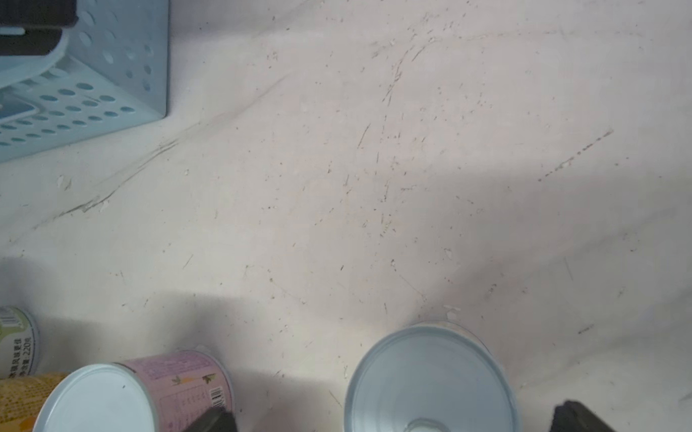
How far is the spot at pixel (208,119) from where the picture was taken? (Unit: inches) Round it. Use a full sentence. The depth of the spot at pixel (208,119) is 11 inches.
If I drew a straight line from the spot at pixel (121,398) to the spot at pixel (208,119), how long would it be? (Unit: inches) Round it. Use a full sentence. The straight-line distance between the spot at pixel (121,398) and the spot at pixel (208,119) is 7 inches.
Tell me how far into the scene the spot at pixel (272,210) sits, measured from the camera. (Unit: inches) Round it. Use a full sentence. From where the picture was taken, the spot at pixel (272,210) is about 10 inches away.
